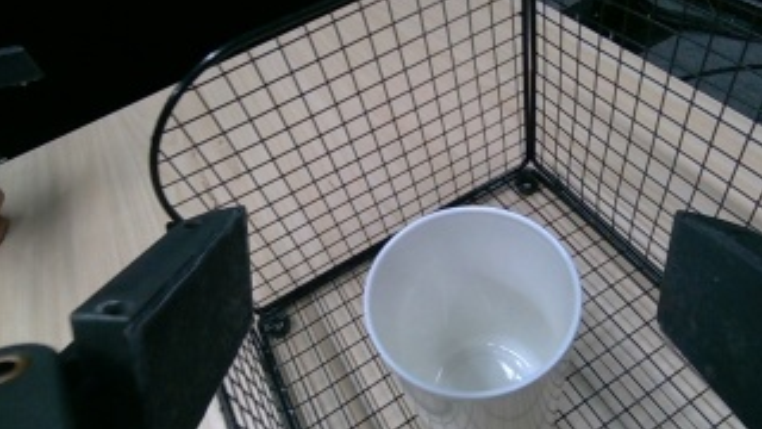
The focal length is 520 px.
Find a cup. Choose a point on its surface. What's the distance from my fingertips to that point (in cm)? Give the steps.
Where the fingertips would meet: at (444, 225), depth ≈ 11.2 cm
Cup: at (472, 327), depth ≈ 26.1 cm
Ahead = object depth − fingertip depth = 26.1 − 11.2 = 14.9 cm
Right of the fingertips ≈ 2.6 cm
Down from the fingertips ≈ 6.0 cm
Straight-line distance = √(ahead² + right² + down²) = √(14.9² + 2.6² + 6.0²) = 16.3 cm
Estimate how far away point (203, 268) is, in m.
0.073
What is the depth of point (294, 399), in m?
0.273
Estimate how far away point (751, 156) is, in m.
0.321
